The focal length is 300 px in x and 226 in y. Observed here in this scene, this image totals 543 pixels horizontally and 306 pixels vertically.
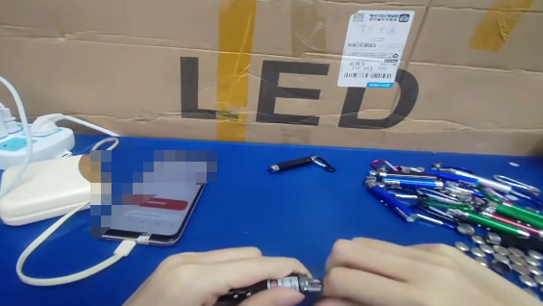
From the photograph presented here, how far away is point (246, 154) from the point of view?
1.434 feet

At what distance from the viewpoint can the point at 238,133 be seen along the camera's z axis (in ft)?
1.503

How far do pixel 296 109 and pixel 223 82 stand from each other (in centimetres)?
11.6

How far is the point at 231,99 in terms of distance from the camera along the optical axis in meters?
0.419

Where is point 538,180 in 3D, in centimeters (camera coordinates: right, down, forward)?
(34.5, 4.0, 44.2)

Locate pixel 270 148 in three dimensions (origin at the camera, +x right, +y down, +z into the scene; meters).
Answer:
(-0.003, -0.012, 0.471)

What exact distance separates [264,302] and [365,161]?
0.302 m

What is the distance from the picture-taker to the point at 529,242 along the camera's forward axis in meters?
0.312

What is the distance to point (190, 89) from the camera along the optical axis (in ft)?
1.338

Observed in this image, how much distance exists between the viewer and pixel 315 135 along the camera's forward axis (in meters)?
0.465

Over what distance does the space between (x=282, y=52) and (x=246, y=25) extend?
6.6 centimetres

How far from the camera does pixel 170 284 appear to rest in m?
0.161

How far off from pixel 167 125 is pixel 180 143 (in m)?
0.040

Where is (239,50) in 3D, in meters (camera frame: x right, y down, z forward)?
(-0.041, -0.177, 0.368)

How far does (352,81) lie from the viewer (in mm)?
406

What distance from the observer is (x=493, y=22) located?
1.162ft
